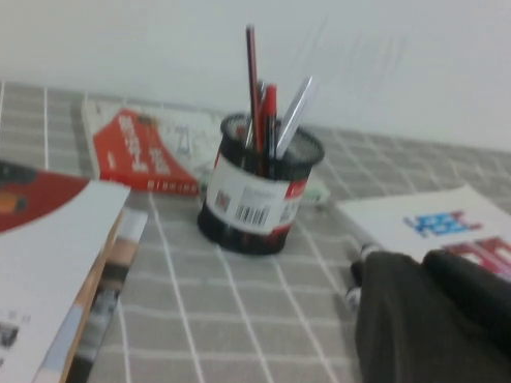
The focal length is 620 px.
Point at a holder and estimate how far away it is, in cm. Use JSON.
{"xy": [256, 196], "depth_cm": 51.7}
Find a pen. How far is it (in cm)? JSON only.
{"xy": [251, 63], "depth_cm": 53.6}
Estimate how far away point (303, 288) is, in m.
0.520
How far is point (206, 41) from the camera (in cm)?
77.4
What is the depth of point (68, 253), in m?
0.464
